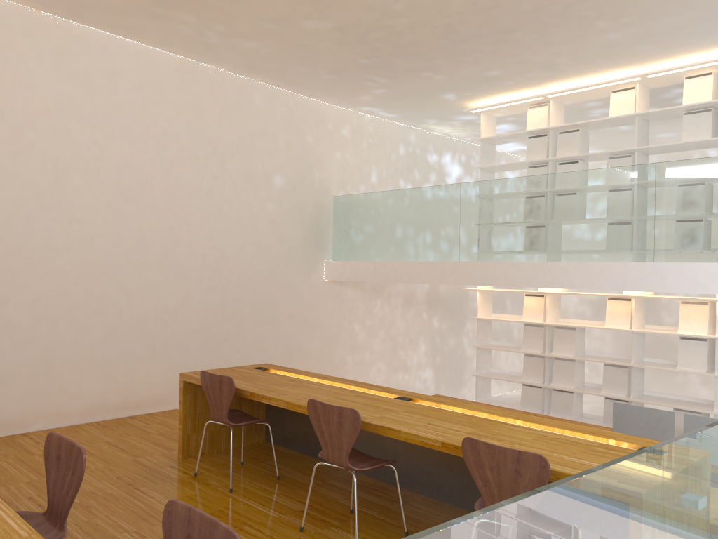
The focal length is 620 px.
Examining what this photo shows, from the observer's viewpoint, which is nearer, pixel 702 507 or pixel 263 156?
pixel 702 507

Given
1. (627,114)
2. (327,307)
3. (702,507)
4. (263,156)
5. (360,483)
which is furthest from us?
(327,307)

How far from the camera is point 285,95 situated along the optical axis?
6838 millimetres

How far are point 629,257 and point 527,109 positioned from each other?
277 cm

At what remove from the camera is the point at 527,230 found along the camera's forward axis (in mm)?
5532

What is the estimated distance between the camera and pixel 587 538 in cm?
183

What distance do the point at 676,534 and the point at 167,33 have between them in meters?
5.23

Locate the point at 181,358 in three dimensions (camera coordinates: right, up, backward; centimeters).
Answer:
(-171, -86, -598)

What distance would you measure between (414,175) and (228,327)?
345 cm

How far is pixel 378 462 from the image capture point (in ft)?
10.5

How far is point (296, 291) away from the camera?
6.98m

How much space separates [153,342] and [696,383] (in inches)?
311

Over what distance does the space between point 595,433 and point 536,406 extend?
390cm

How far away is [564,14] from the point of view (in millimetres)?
4733

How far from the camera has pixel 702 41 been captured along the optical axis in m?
5.14

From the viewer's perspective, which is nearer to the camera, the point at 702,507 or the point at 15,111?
the point at 702,507

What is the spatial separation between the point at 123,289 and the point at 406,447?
309 cm

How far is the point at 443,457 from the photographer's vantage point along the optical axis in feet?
12.0

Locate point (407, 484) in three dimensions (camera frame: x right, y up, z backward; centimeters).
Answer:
(30, -133, -386)

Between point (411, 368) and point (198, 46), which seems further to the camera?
point (411, 368)

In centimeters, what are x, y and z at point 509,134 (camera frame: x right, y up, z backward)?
(166, 149, -687)

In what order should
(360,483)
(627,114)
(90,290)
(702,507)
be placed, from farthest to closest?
1. (627,114)
2. (90,290)
3. (360,483)
4. (702,507)

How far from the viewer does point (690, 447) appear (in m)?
2.30
